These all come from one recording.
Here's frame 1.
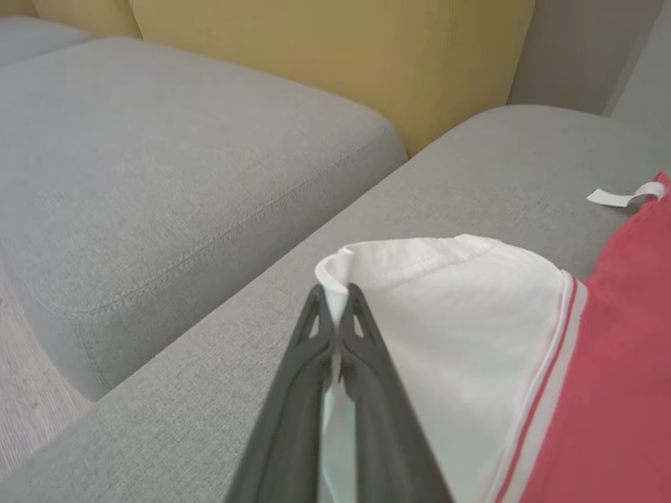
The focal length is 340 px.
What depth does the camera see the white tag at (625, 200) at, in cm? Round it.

31 cm

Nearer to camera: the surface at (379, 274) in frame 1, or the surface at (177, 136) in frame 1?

the surface at (379, 274) in frame 1

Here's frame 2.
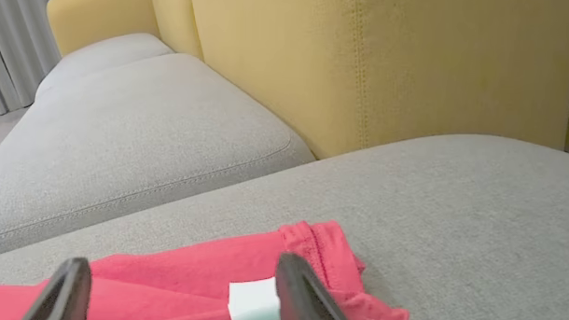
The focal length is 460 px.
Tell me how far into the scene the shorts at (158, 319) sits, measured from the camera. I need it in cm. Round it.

21 cm

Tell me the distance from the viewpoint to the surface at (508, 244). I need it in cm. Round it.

30 cm

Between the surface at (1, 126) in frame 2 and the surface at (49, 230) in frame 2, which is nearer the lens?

the surface at (49, 230) in frame 2

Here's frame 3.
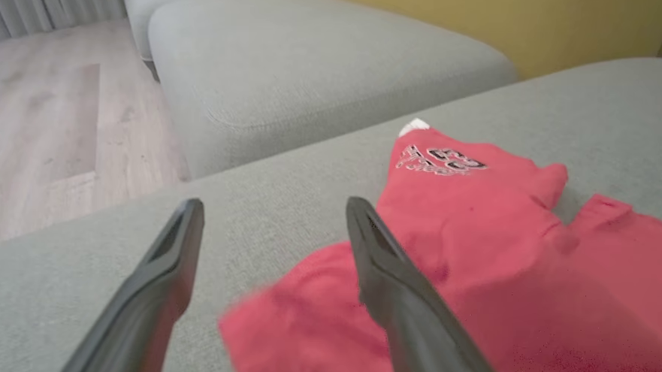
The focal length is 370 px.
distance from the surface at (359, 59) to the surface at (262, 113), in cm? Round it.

20 cm

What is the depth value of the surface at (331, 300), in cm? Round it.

17 cm

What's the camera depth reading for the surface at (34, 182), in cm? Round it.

93 cm

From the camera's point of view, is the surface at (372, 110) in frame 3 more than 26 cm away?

yes

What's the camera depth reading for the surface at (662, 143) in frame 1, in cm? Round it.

40 cm

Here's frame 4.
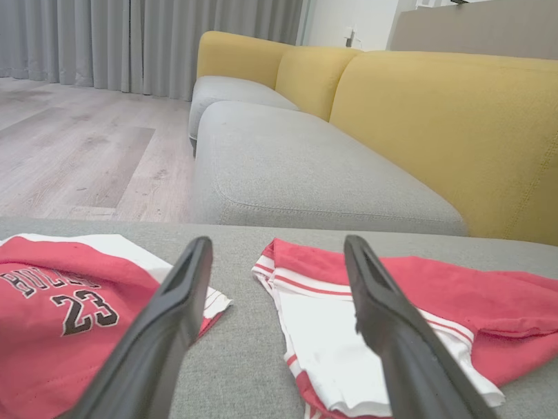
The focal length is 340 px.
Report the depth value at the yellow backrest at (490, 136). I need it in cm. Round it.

74 cm

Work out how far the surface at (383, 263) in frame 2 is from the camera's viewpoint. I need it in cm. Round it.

29 cm

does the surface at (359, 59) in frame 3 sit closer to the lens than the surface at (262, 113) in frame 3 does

no

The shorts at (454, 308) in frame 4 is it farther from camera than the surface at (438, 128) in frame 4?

no

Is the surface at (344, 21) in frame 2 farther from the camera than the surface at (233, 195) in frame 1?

yes

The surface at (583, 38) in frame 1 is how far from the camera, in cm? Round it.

63 cm

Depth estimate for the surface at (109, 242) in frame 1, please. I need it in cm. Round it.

36 cm

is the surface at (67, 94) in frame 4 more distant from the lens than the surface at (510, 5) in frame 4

yes

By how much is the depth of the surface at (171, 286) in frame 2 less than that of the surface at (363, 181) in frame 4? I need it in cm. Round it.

46 cm

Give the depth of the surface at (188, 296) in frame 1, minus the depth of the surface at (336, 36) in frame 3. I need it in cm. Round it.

-31 cm

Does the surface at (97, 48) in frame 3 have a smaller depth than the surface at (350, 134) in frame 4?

no

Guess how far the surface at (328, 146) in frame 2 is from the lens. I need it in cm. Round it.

67 cm

